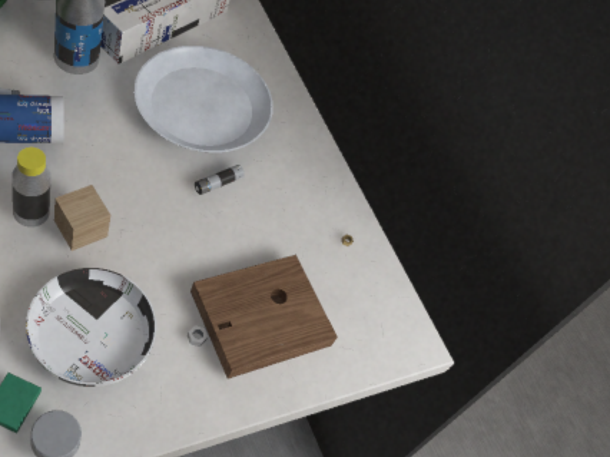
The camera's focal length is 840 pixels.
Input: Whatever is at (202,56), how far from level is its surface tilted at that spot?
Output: 39°.
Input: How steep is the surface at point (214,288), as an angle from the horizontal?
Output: 0°.
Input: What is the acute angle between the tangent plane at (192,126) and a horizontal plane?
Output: 0°.
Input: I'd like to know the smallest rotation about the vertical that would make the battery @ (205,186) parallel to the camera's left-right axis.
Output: 36°.
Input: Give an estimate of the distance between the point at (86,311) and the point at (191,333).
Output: 4.7 inches.
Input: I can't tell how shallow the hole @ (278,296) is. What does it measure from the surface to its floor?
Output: 0.7 inches.
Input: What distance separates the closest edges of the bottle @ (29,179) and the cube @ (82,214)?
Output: 0.3 inches.
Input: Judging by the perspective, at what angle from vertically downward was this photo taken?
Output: 37°.
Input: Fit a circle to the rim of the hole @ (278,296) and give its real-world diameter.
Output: 0.8 inches.
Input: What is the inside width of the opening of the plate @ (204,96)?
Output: 7.2 inches.
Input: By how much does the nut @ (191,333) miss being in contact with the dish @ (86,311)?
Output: 1.5 inches.
